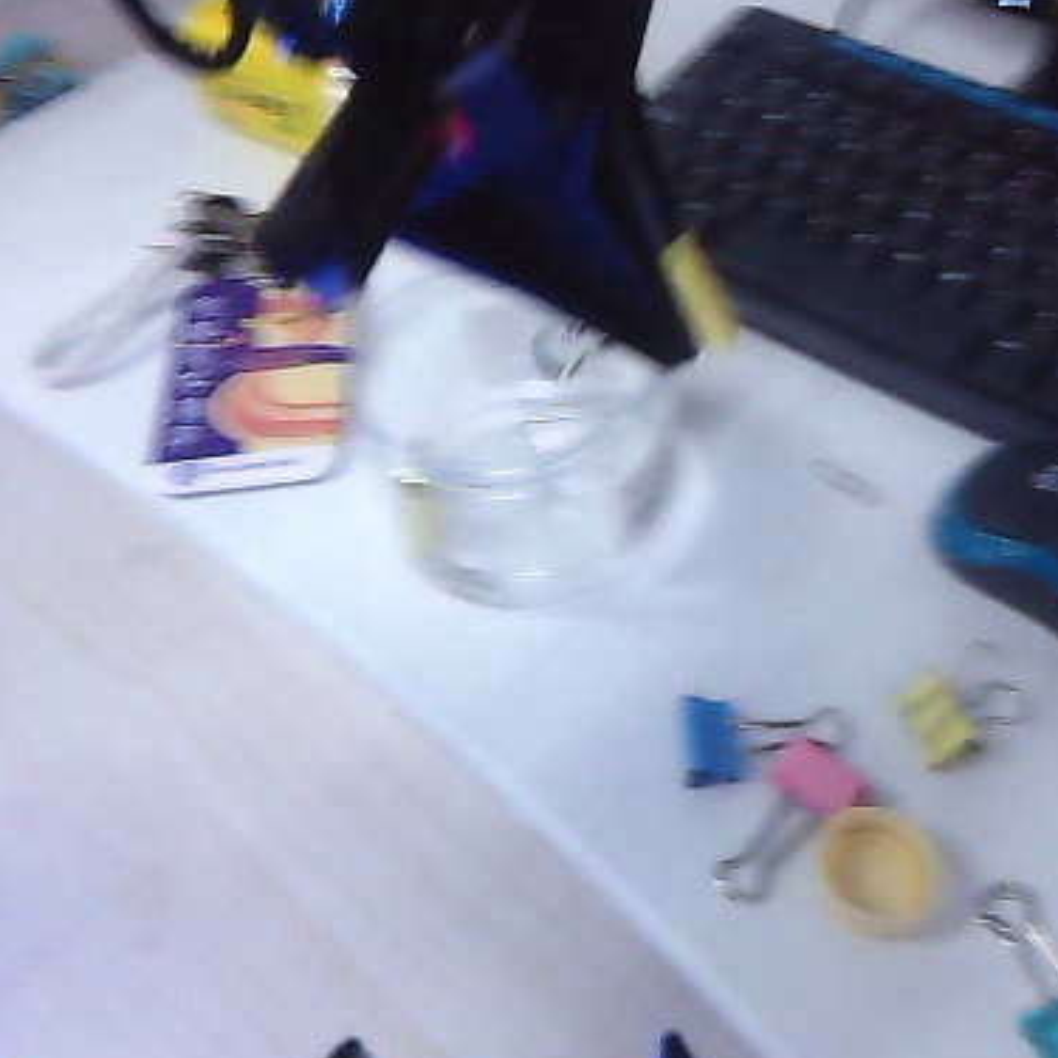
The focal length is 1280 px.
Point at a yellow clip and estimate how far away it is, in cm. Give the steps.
Pixel: (938, 715)
Opposite edges: (918, 681), (959, 758)
Size in pixels = √((959 − 918)² + (758 − 681)²) = 87 px
Actual size ≈ 2.6 cm
Depth = focal length × actual size / size in pixels = 1280 × 2.6 / 87 = 38.3 cm
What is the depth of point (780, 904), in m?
0.345
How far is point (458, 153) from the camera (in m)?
0.234
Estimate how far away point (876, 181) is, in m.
0.492
